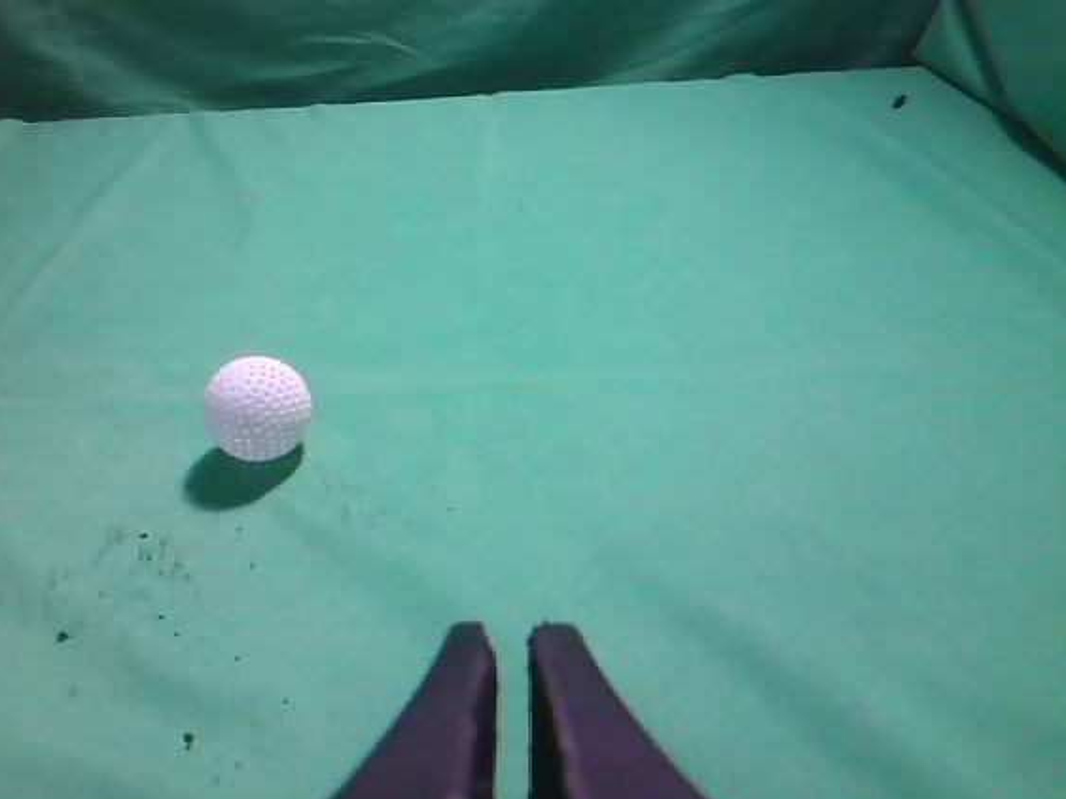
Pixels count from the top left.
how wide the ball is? 3.9 centimetres.
